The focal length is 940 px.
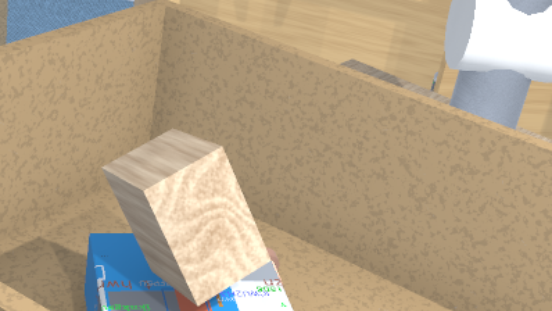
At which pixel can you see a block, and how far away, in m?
(187, 214), 0.412 m

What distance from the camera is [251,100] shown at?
58.7 centimetres

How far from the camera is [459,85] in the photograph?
657 millimetres

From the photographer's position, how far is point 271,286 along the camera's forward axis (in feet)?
1.57

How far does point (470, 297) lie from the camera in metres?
0.55

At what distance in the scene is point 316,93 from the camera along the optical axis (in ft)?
1.84
